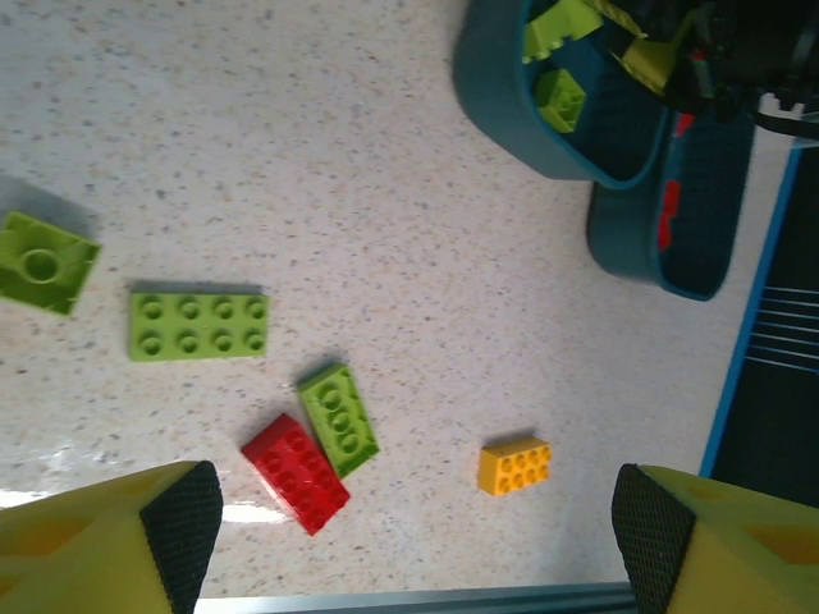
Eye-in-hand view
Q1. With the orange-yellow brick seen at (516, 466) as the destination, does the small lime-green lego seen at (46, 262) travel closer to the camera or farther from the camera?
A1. farther

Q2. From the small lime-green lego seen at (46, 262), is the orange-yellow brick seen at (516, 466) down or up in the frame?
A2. down

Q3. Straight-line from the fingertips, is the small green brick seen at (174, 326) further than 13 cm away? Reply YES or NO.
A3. YES

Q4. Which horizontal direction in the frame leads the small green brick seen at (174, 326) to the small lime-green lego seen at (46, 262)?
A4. left

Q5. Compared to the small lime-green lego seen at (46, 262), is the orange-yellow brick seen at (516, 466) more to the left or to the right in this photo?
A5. right

